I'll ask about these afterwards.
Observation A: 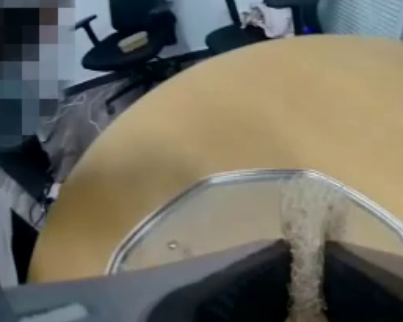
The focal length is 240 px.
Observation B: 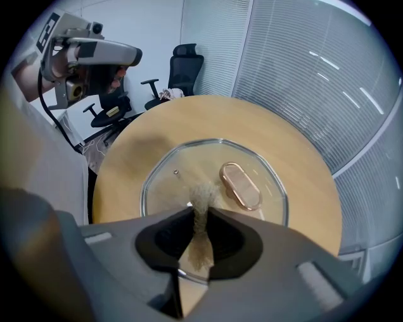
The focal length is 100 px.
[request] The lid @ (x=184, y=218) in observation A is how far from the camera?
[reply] Estimated at 26.8 cm.
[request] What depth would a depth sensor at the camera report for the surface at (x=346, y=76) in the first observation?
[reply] Around 35.8 cm.
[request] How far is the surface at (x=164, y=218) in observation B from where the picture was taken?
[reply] Depth: 7.4 cm.
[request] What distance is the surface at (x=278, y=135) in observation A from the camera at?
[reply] I'd estimate 30.8 cm.
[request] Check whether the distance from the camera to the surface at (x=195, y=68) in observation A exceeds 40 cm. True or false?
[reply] true
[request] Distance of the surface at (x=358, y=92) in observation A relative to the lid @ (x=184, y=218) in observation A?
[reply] roughly 33.0 cm
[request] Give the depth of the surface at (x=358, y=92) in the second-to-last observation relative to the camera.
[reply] Close to 32.3 cm.
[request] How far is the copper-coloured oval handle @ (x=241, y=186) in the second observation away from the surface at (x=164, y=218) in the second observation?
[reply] The distance is about 9.5 cm.
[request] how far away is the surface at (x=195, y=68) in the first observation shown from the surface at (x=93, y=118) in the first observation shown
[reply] About 154.9 cm, straight-line.
